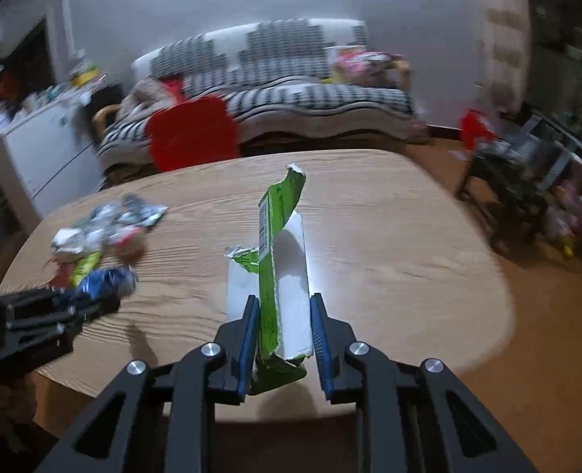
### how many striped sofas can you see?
There is one striped sofa.

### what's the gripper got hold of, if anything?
a crumpled green and white item

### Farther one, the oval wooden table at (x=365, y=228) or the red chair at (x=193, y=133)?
the red chair

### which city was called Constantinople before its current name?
Istanbul was formerly called Constantinople.

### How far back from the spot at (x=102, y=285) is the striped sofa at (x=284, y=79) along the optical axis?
43.4 inches

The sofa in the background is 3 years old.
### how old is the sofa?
The sofa is 3 years old.

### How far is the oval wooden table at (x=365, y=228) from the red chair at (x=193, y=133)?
29.8 inches

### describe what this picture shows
A black gripper is at a wooden table with a small pile of items on the left, and a striped sofa stands in the background.

